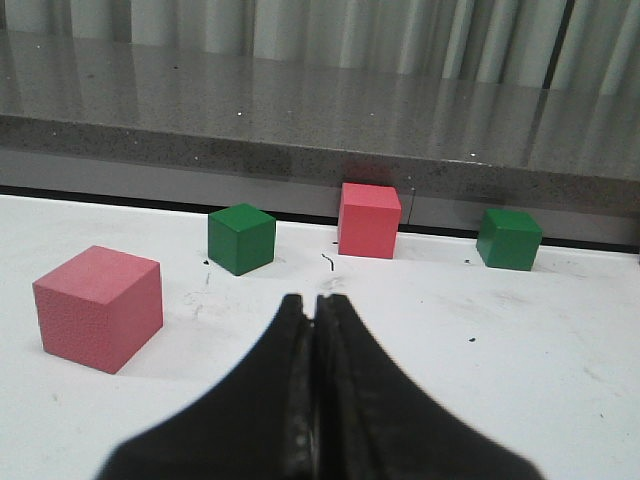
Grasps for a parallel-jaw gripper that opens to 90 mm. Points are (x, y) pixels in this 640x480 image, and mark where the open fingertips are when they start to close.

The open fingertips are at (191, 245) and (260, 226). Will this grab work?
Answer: Yes

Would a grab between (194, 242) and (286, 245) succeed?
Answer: Yes

